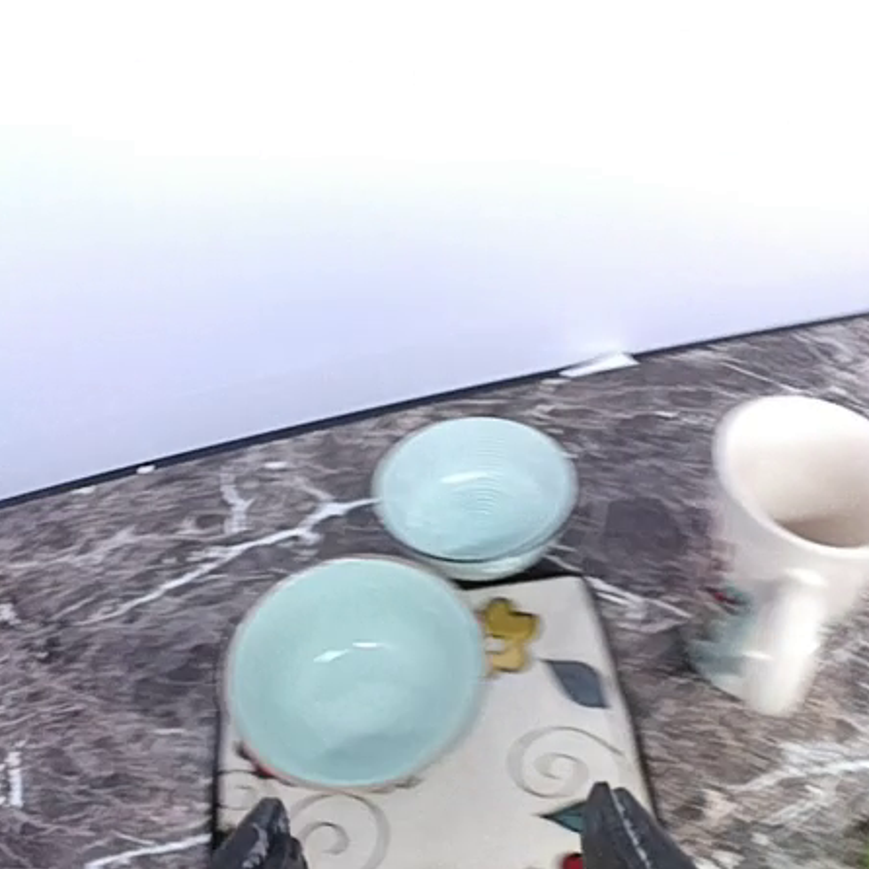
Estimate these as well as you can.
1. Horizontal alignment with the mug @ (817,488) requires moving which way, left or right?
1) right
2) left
1)
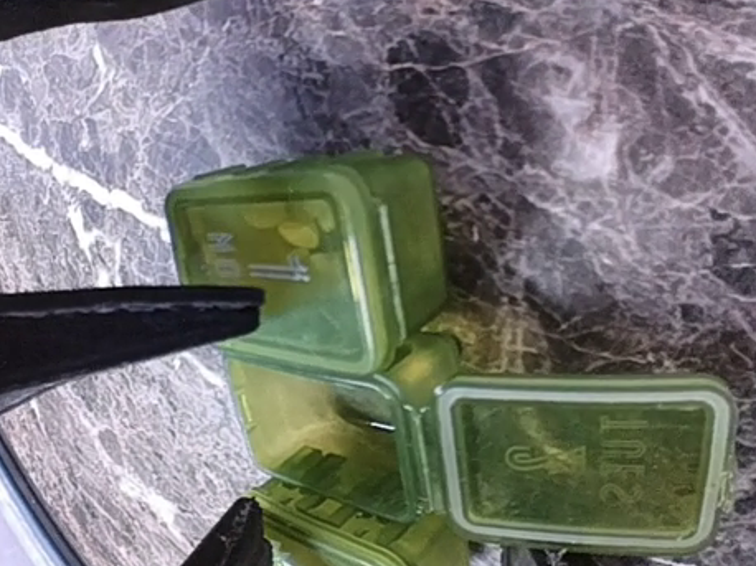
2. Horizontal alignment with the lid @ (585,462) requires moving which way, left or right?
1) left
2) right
2)
